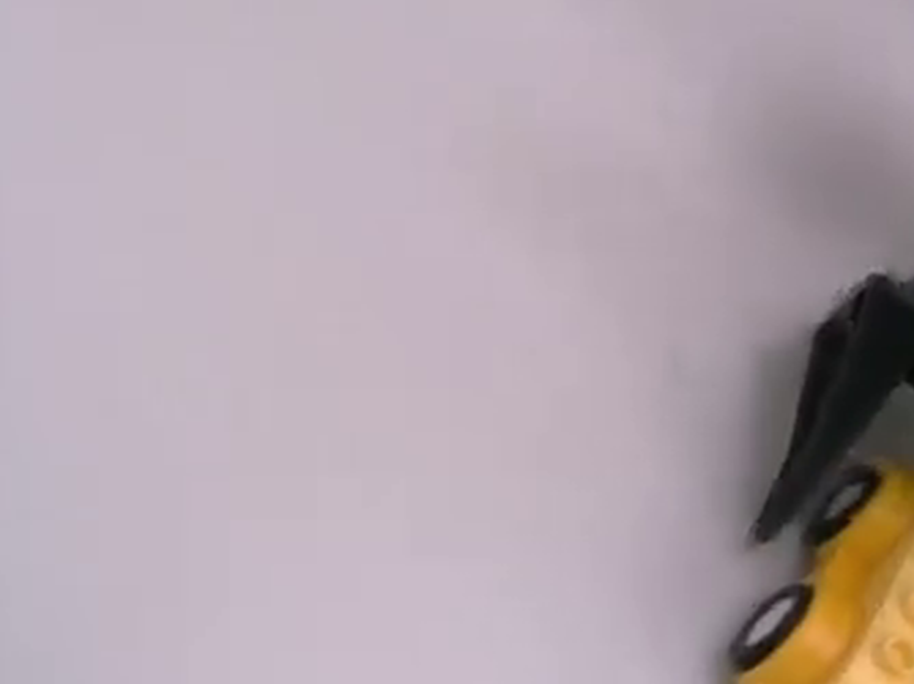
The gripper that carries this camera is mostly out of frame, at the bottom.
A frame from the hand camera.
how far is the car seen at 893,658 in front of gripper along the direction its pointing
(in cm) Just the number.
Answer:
11.4
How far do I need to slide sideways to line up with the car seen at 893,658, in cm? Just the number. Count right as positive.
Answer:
+9.9
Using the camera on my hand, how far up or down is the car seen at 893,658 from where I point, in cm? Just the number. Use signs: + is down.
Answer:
+12.0
